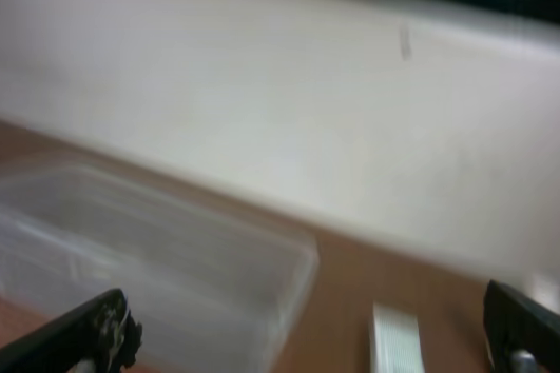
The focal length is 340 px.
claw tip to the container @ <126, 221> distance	37.6 centimetres
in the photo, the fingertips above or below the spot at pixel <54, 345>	above
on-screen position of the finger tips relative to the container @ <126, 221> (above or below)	below
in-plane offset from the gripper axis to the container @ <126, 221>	left: 20.4 centimetres, then down: 14.4 centimetres
